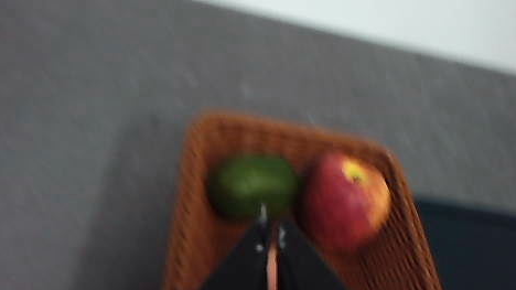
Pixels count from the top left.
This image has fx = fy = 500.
(1) open gripper how much for the red apple?
(A) 0.252 m
(B) 0.069 m
(C) 0.132 m
(D) 0.036 m
Solution: (B) 0.069 m
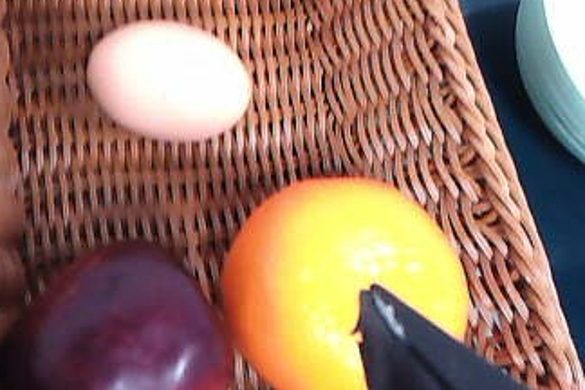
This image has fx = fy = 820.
(2) open gripper how much for the egg?
(A) 0.061 m
(B) 0.029 m
(C) 0.019 m
(D) 0.042 m
Solution: (D) 0.042 m
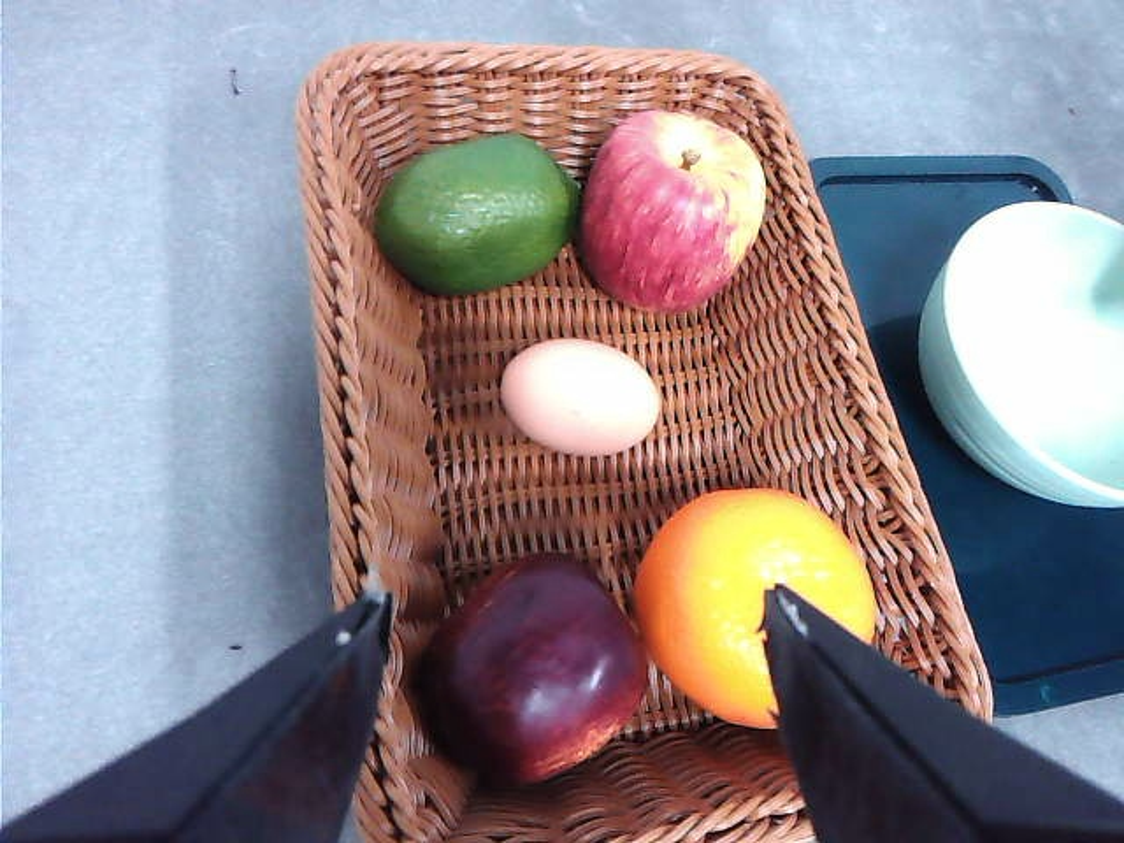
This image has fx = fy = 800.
(3) open gripper how much for the green fruit?
(A) 0.023 m
(B) 0.035 m
(C) 0.054 m
(D) 0.015 m
Solution: (C) 0.054 m
